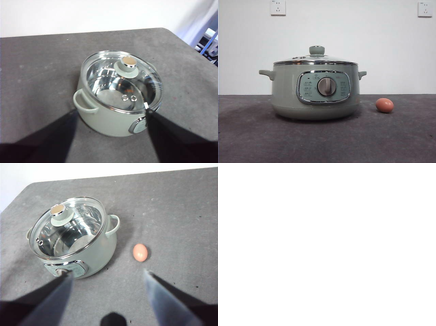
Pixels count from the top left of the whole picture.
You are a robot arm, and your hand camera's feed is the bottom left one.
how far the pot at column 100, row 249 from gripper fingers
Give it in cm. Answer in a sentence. From the fingertips, the distance to the pot at column 100, row 249 comes to 28.3 cm.
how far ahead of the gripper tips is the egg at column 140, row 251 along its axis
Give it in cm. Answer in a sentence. The remaining forward travel before the fingers are even with the egg at column 140, row 251 is 28.9 cm.
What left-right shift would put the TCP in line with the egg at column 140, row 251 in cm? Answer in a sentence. To line the gripper up with the egg at column 140, row 251, it needs to move 8.5 cm to the right.
